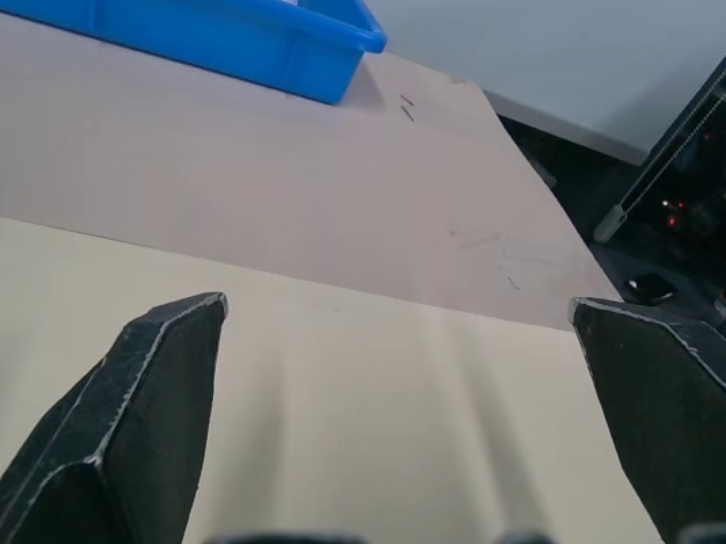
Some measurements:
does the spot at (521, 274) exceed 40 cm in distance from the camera no
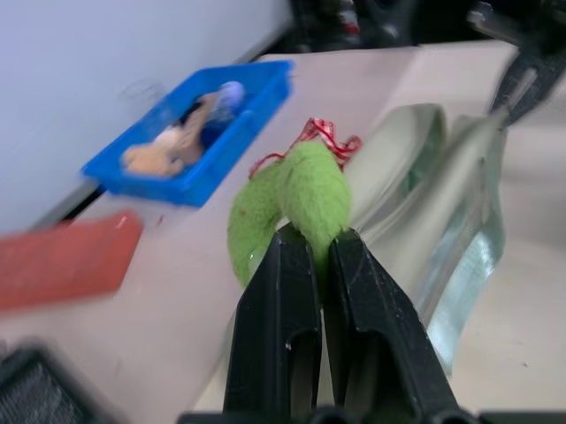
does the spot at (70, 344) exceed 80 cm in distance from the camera no
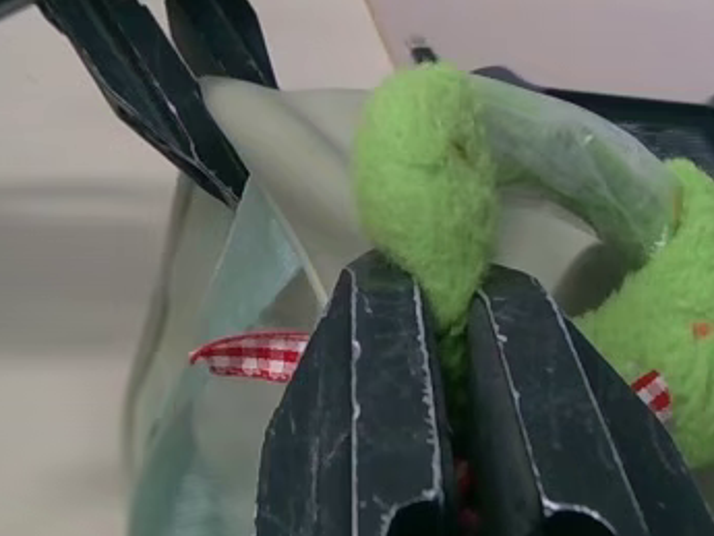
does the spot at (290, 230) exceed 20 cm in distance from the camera no
